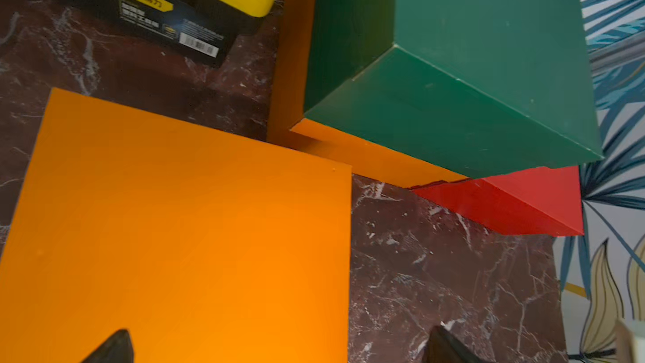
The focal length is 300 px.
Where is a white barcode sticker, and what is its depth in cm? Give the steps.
Location: (186, 39)
Endpoints: (179, 37), (217, 52)
Size in the image = sqrt((217 - 179)**2 + (52 - 37)**2) = 41 px
True size ~ 4.3 cm
Depth = focal length * true size / size in the image = 300 * 4.3 / 41 = 31.5 cm
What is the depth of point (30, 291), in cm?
17.6
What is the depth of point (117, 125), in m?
0.213
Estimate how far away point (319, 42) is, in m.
0.288
